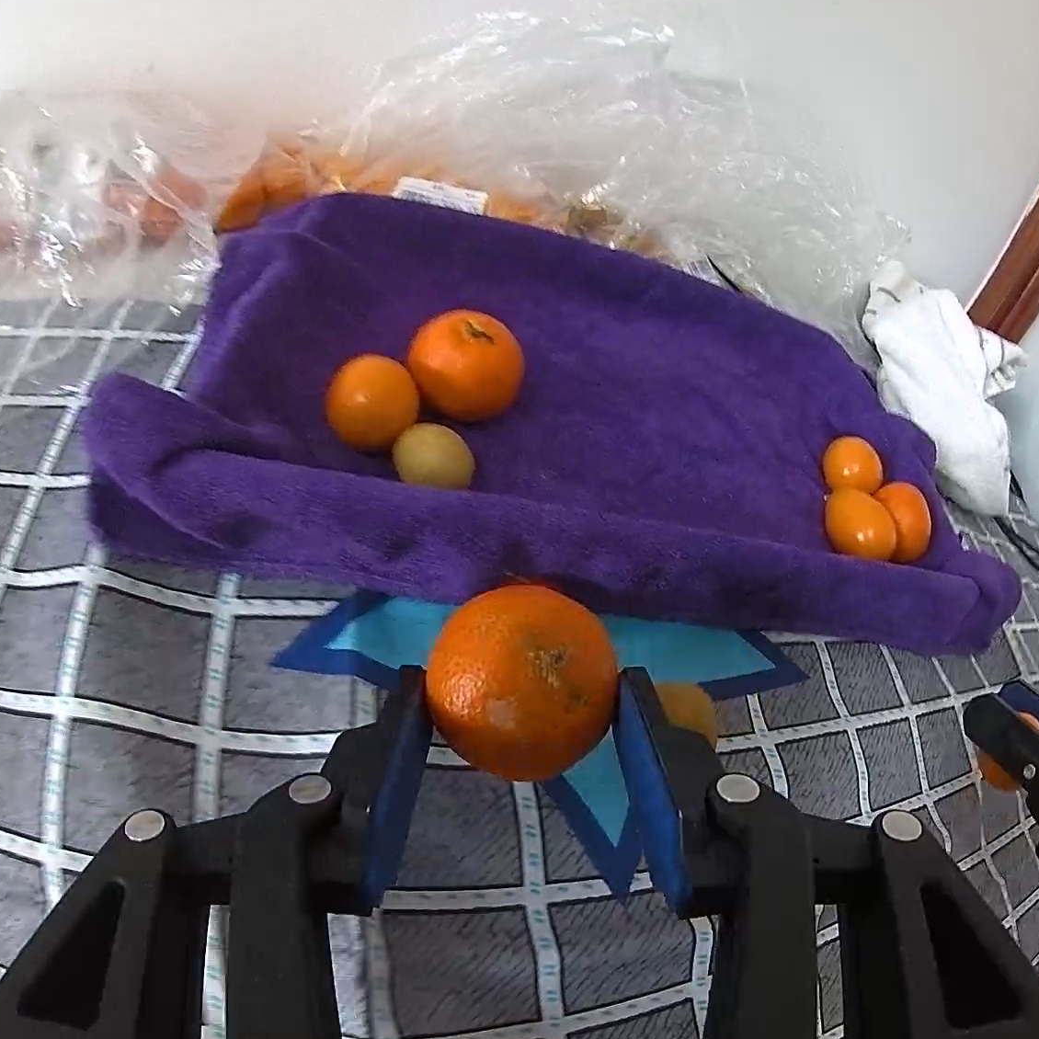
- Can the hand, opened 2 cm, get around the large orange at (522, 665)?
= No.
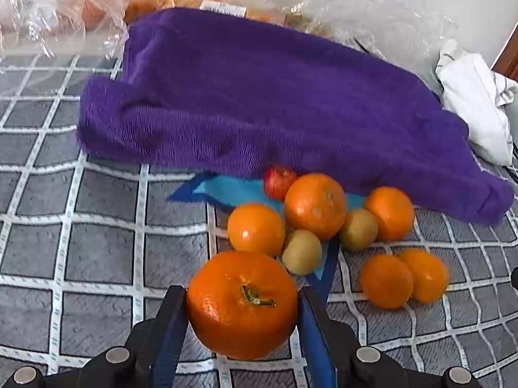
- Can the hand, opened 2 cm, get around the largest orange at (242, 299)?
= No.
